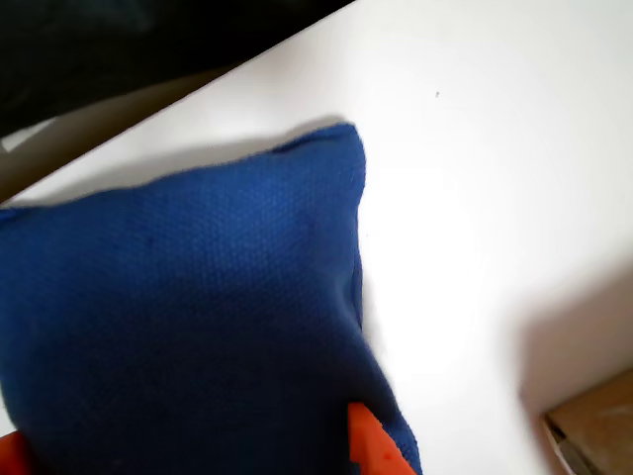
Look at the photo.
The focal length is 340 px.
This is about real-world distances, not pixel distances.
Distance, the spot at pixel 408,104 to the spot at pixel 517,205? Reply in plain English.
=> Measured in 3D, the distance from the spot at pixel 408,104 to the spot at pixel 517,205 is 3.7 centimeters.
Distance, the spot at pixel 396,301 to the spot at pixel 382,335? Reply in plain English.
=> Measured in 3D, the distance from the spot at pixel 396,301 to the spot at pixel 382,335 is 1.1 centimeters.
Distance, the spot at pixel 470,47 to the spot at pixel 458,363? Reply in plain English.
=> Measured in 3D, the distance from the spot at pixel 470,47 to the spot at pixel 458,363 is 8.0 centimeters.
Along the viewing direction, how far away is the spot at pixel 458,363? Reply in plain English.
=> The scene depth at the spot at pixel 458,363 is 9.6 centimeters.
